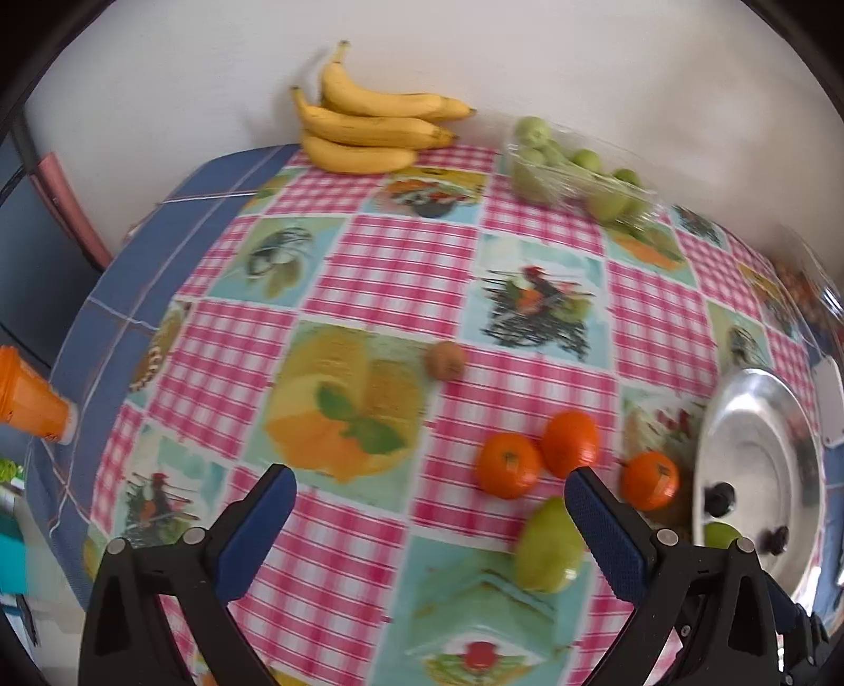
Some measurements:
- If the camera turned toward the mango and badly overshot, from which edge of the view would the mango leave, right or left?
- Left
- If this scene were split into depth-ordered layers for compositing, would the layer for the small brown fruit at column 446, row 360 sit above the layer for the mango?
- No
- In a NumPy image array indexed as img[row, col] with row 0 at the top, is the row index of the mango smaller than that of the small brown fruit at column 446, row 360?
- No
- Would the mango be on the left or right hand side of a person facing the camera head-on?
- Left
